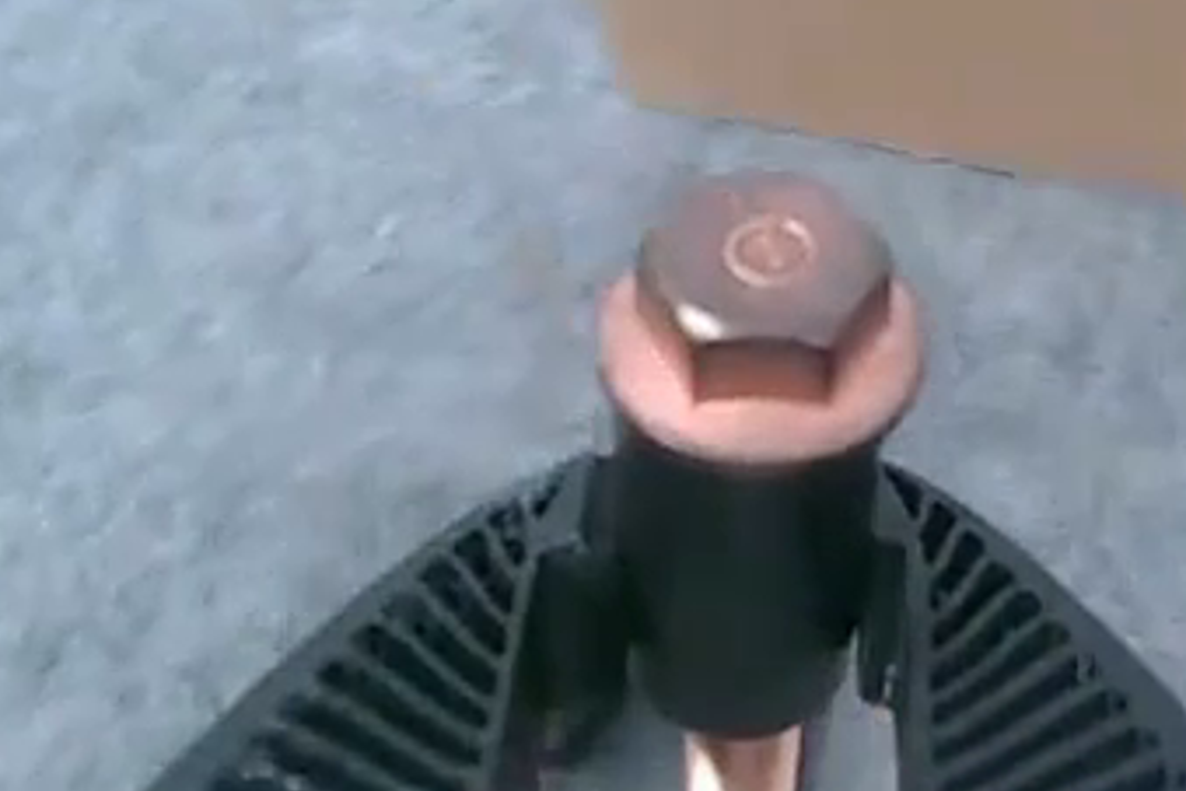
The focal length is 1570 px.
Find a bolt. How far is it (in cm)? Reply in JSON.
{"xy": [764, 281], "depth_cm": 10.9}
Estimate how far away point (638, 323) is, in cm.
11.3
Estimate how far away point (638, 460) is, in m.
0.112
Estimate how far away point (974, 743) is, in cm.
9.8
